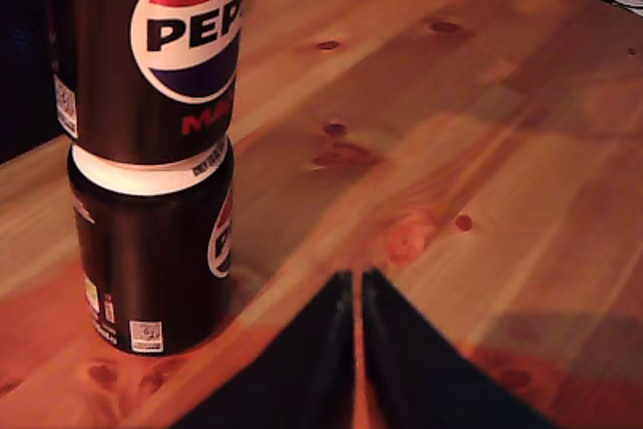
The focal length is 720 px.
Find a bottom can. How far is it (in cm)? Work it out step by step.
Pixel: (152, 223)
Edge pixels: (83, 252), (229, 244)
Span in pixels = √((229 - 83)² + (252 - 244)²) = 146 px
True span ≈ 5.9 cm
Depth = focal length × true span / span in pixels = 720 × 5.9 / 146 = 29.1 cm
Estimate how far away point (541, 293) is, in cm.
38.8
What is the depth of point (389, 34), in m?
0.59
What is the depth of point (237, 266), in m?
0.38
